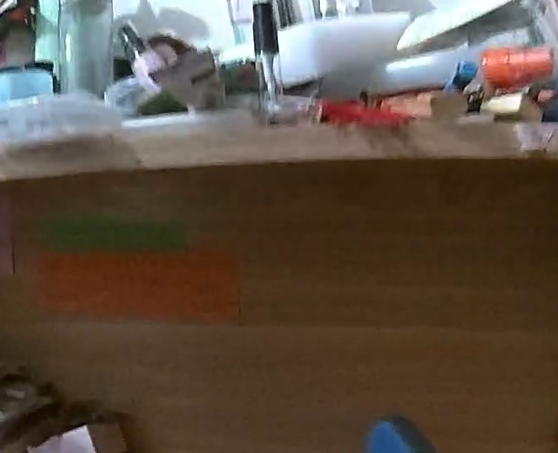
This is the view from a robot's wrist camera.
Operator: Check whether the distance from the camera to the spot at pixel (160,122) exceeds 0.5 m. Answer yes or no.
Robot: No
Operator: Can you tell how far the spot at pixel (353,205) is from the camera?
Robot: 0.435 m
Operator: Quick one: depth of the spot at pixel (308,281)?
Robot: 0.446 m
Operator: I'd like the distance from the camera to the spot at pixel (456,320).
Robot: 0.431 m
